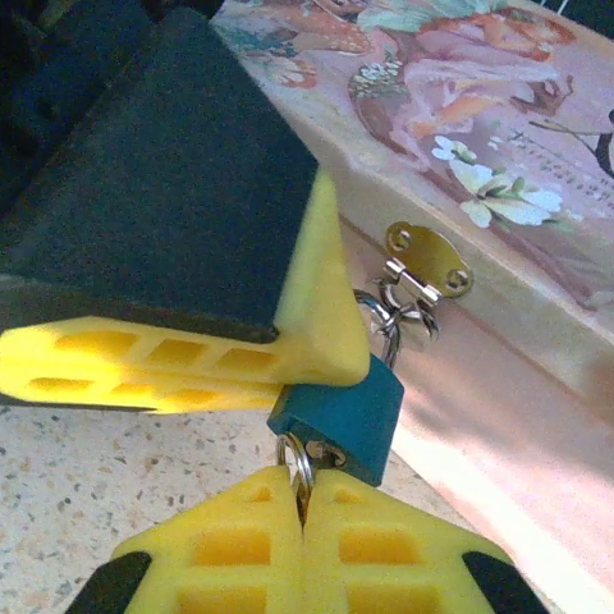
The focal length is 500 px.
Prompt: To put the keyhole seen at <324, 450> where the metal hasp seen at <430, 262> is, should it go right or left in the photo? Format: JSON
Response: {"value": "right"}

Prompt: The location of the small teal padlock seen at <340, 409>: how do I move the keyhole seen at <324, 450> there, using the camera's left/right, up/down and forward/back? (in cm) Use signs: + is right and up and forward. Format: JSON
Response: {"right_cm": 0.3, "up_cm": 0.8, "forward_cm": -0.1}

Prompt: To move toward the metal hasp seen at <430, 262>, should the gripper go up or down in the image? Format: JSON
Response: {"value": "up"}

